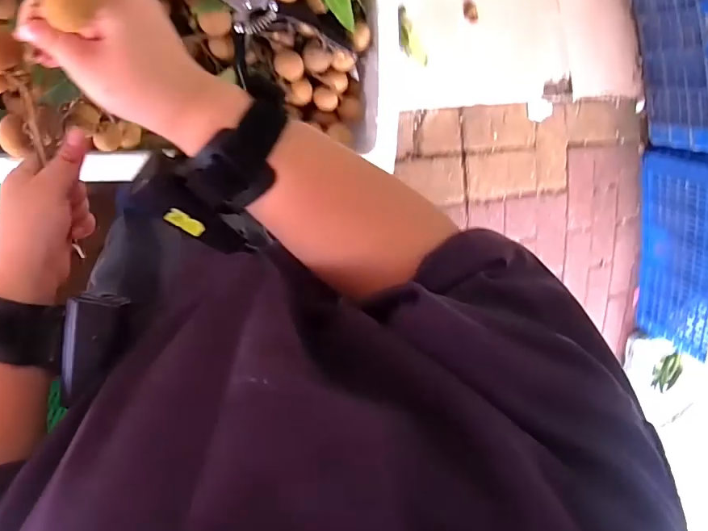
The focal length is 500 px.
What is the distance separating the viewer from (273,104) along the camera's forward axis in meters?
0.226

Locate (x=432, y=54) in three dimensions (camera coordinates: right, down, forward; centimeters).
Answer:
(18.4, -41.0, 93.9)

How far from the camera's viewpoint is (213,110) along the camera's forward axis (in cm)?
20.9

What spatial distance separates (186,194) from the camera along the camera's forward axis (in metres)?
0.253

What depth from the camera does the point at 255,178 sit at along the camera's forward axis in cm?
22.5

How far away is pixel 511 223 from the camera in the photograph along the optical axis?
3.968ft

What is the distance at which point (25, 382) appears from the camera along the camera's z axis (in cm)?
22.2

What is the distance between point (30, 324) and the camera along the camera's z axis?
22.5 centimetres

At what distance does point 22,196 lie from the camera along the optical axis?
22.6 cm

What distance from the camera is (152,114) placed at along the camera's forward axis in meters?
0.203

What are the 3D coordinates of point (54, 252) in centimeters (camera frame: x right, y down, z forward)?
(-16.6, -0.6, 24.1)
